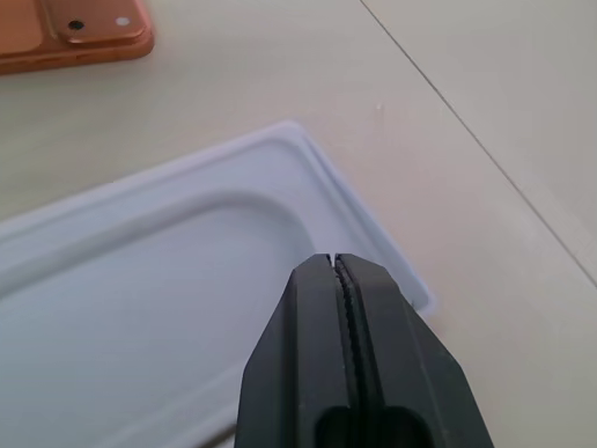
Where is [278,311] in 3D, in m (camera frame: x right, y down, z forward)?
(-0.003, 0.015, 0.075)

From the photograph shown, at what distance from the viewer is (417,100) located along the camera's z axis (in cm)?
25.6

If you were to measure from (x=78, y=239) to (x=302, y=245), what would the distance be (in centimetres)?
7.7

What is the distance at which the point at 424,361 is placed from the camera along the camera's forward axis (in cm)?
6.4

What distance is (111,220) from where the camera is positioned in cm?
15.9

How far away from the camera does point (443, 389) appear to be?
0.061m

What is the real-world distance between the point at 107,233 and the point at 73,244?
0.037ft

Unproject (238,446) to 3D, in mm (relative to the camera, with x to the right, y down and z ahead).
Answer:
(-8, 28, 57)

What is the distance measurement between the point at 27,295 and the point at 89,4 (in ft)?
0.525

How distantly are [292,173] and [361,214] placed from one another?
0.032 metres

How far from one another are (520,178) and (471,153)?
28 mm

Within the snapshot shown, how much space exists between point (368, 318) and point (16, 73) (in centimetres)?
21.5

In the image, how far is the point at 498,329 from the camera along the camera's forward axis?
0.182m

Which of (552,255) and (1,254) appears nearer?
(1,254)

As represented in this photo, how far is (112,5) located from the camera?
229mm

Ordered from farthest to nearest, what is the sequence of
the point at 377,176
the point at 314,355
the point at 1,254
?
the point at 377,176 > the point at 1,254 > the point at 314,355

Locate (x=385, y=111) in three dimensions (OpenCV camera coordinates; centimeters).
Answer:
(4.6, -5.9, 24.4)

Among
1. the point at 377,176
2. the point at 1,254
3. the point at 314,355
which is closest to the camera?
the point at 314,355

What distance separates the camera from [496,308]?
187 mm

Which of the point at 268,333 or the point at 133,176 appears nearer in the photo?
the point at 268,333

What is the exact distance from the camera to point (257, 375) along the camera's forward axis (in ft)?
0.210

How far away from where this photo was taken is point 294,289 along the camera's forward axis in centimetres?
7.7

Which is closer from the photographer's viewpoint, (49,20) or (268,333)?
(268,333)
